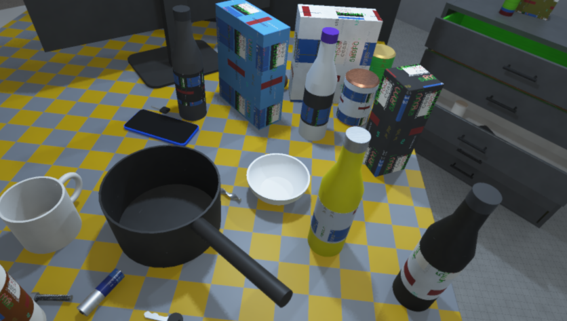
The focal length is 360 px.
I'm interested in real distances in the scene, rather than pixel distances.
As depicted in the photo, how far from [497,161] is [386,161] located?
919 millimetres

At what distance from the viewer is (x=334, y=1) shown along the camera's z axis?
105.7 cm

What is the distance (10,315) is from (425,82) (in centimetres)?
64.1

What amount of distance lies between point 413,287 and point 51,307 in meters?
0.488

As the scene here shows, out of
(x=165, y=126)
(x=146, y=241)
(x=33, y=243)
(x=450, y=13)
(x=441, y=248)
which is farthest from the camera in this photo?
(x=450, y=13)

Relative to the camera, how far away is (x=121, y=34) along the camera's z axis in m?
0.797

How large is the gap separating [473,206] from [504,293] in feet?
4.038

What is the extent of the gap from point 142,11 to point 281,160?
47.2 cm

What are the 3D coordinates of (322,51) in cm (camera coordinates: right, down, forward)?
(7.0, -19.5, 63.6)

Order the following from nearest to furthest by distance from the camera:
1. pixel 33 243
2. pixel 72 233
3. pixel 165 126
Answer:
pixel 33 243 → pixel 72 233 → pixel 165 126

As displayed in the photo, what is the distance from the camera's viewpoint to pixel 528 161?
4.194 feet

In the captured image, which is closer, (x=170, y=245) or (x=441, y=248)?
(x=441, y=248)

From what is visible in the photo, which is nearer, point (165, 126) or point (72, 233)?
point (72, 233)

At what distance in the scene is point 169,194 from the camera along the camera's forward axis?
2.041ft

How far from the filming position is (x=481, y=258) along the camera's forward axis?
4.713ft

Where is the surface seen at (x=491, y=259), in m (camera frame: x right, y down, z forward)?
(0.837, 0.399, 1.436)

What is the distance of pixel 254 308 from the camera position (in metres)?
0.499

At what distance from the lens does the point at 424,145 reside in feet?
5.873

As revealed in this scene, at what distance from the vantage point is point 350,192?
0.464 m

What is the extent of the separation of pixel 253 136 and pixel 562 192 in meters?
1.155

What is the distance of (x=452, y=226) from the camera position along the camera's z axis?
40.9cm

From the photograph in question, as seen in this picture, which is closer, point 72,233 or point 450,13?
point 72,233

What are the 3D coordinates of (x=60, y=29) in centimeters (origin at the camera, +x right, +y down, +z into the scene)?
(-45.2, -26.5, 72.0)
